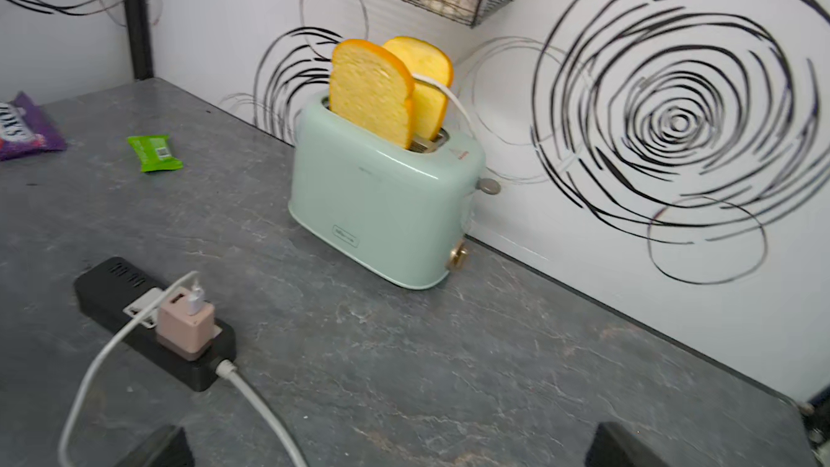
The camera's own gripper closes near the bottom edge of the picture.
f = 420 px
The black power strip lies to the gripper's left.
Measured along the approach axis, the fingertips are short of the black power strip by 259 mm.
